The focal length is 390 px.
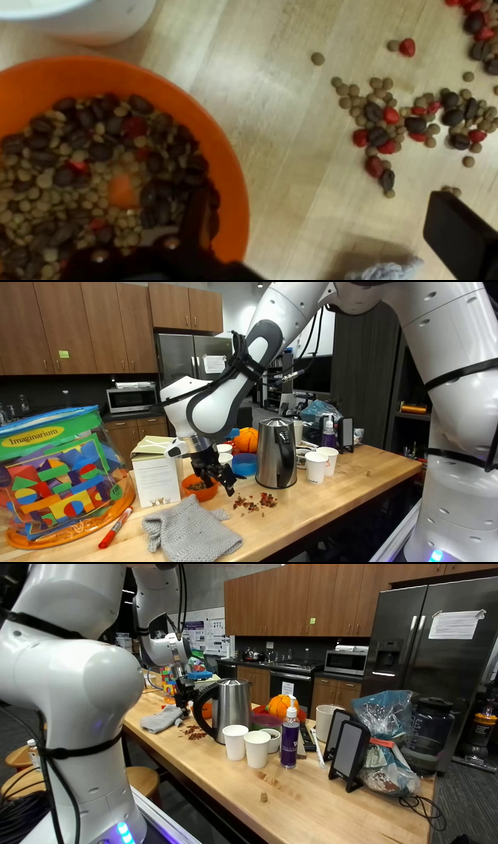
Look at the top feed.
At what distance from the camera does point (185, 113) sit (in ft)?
0.521

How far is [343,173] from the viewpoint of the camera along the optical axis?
20.1 centimetres

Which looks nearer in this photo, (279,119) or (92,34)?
(92,34)

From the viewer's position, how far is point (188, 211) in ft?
0.435

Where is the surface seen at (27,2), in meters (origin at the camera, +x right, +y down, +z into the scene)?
(-0.097, -0.060, 0.175)

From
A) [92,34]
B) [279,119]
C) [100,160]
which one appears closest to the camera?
[92,34]

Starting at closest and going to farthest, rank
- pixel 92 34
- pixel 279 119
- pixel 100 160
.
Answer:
pixel 92 34
pixel 100 160
pixel 279 119

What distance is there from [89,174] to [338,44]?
0.442 feet

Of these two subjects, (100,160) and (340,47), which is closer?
(100,160)

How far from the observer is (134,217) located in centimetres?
17.9

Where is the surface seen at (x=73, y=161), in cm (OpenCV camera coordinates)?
(-7.7, 1.0, 17.2)

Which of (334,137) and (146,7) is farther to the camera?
(334,137)

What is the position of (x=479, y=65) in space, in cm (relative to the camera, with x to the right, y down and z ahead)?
(12.1, -3.9, 20.9)

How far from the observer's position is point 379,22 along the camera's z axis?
20.1 centimetres

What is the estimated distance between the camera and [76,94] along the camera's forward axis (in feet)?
0.555

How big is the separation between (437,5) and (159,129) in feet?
0.503

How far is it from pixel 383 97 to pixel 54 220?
0.547ft

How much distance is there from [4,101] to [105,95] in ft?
0.121

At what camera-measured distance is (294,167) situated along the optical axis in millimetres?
197

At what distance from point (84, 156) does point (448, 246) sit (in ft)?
0.497

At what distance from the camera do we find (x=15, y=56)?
17.8 centimetres

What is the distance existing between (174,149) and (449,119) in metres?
0.141

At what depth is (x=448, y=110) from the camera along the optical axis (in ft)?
0.674
